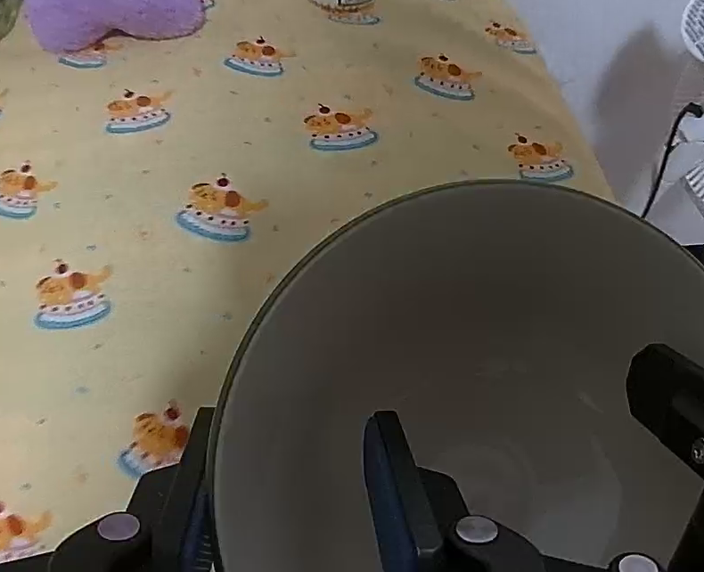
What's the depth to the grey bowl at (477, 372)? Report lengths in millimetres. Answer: 141 millimetres.
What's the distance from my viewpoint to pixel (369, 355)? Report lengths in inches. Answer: 4.9 inches.
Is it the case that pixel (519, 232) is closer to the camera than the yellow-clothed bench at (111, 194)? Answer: Yes.
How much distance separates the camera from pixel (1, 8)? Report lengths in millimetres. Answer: 297 millimetres.
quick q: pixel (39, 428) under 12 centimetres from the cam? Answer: No.
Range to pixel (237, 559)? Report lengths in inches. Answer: 3.3 inches.
